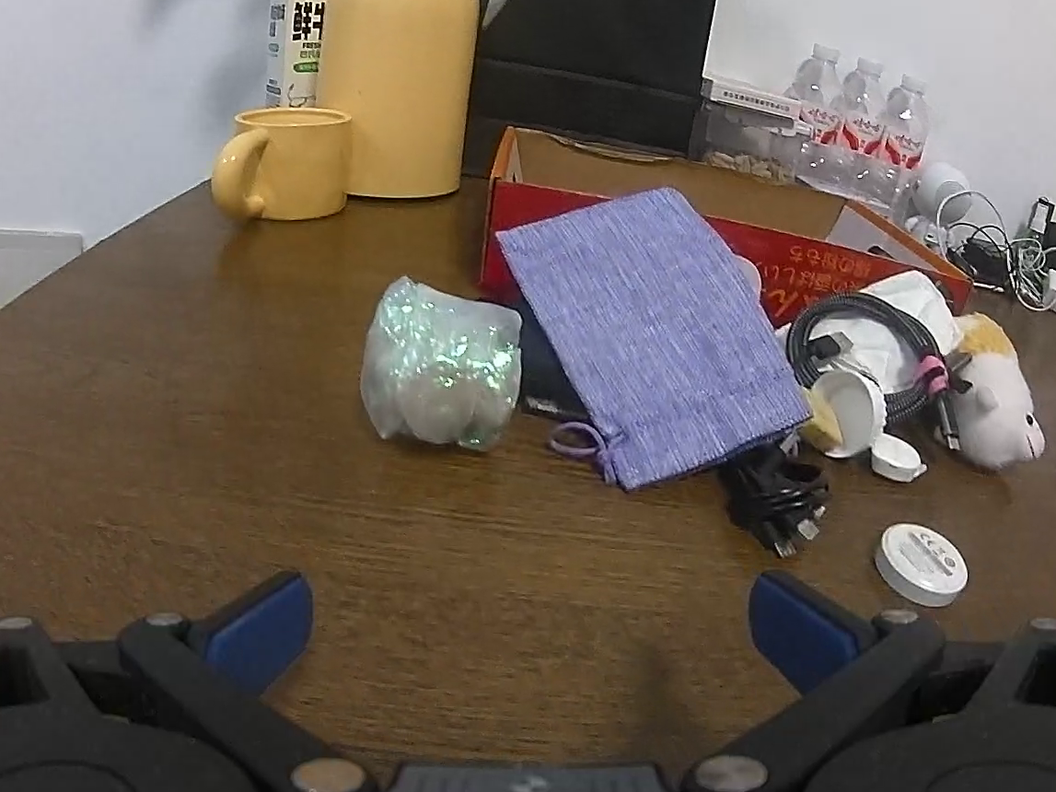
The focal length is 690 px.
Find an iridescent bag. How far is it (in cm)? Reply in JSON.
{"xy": [442, 374], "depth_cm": 23.5}
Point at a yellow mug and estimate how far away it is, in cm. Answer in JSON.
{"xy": [290, 162], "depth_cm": 46.6}
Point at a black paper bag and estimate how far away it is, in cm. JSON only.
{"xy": [603, 15], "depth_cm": 61.6}
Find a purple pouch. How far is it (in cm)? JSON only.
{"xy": [649, 337], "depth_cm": 29.1}
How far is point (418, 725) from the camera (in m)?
0.163
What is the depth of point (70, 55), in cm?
70.5
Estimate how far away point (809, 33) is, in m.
0.701
